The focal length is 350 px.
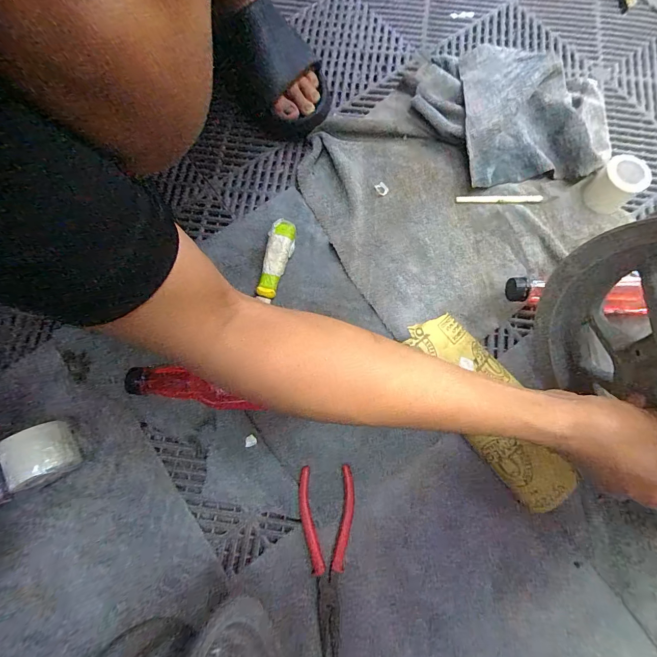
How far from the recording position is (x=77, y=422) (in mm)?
414

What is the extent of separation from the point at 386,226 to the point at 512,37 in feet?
1.303

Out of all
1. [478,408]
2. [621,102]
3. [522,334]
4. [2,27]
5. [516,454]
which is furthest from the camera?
[621,102]

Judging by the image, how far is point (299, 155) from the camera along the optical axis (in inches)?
20.63

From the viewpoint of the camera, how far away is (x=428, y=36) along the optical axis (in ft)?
1.877

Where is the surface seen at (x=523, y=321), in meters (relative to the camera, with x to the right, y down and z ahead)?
(0.253, -0.009, 0.452)

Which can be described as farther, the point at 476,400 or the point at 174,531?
the point at 174,531

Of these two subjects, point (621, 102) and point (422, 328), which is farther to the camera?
point (621, 102)

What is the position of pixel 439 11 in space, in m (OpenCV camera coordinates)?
(0.185, -0.524, 0.587)

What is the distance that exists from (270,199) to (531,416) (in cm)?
43.0

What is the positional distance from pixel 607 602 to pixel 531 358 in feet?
0.892

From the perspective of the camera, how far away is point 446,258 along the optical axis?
18.52 inches

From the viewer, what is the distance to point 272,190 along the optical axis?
51.6cm

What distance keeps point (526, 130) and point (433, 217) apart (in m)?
0.179

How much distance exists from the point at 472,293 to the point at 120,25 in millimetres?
424

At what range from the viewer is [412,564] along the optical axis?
0.381 metres

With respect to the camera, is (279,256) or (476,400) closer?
(476,400)

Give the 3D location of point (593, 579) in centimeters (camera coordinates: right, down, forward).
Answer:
(29.1, 27.5, 37.6)

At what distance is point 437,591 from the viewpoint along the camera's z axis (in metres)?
0.375

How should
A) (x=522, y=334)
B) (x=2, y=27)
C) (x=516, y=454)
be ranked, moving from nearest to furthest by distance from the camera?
(x=2, y=27) → (x=516, y=454) → (x=522, y=334)

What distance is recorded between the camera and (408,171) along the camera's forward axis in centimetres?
50.3

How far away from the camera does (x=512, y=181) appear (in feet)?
1.605

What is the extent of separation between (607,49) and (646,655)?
81.6 centimetres
